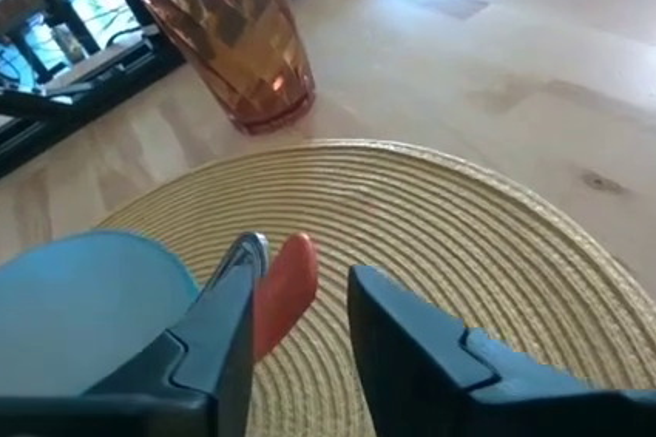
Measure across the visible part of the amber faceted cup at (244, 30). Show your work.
Actual size ≈ 7.2 cm
Opposite edges: (191, 65), (290, 1)
Size in the image = √((290 - 191)² + (65 - 1)²) = 118 px
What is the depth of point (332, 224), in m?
0.26
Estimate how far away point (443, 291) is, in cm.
20.4
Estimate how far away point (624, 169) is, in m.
0.21
